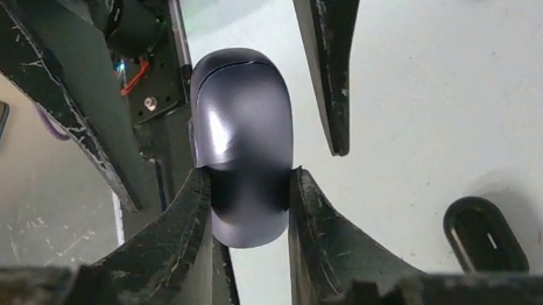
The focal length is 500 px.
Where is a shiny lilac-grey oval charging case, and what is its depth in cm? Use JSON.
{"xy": [240, 142], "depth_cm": 13.4}
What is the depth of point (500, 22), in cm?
36.7
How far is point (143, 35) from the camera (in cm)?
52.5
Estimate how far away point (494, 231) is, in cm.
32.1
